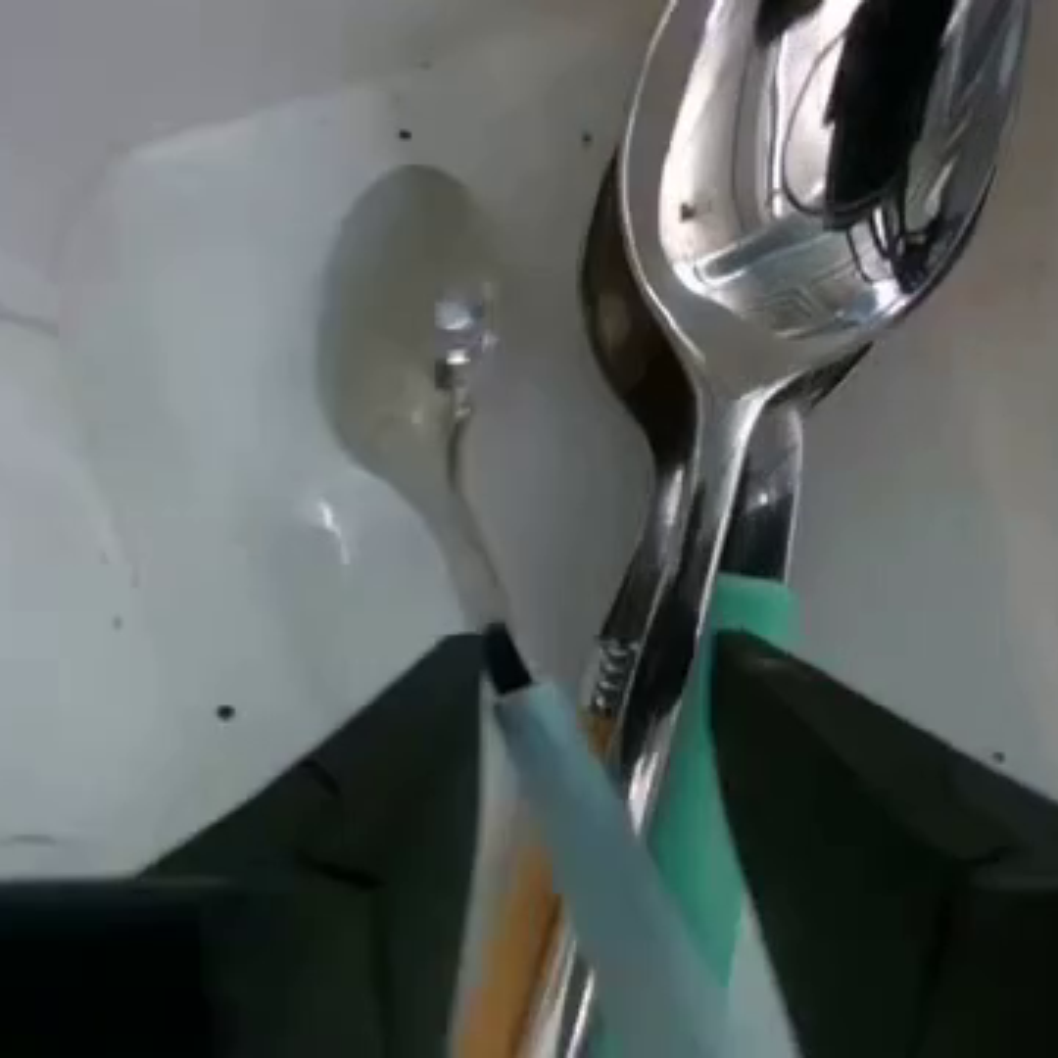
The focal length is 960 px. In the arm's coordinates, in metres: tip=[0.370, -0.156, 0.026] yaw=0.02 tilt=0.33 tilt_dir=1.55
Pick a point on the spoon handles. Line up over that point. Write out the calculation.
Spoon handles: at (624, 771)
Where the gripper would land: (613, 682)
Offset right in the image ≈ 0.001 m
Offset up in the image ≈ -0.010 m
Image right, in the arm's axes = (cos(yaw), sin(yaw)) = (cos(0.02), sin(0.02)) = (1.000, 0.020)
Image up, in the arm's axes = (-sin(yaw), cos(yaw)) = (-0.020, 1.000)
Move = offset right × image right + offset up × image up = 0.001 × (1.000, 0.020) + (-0.010) × (-0.020, 1.000) = (0.001, -0.010) m
Goal = tip + move = (0.370, -0.156) + (0.001, -0.010) = (0.371, -0.166) m
Length of the move = √(0.001² + (-0.010)²) = 0.010 m
Already lined up (within 0.02 m)? 0.010 < 0.02, so yes
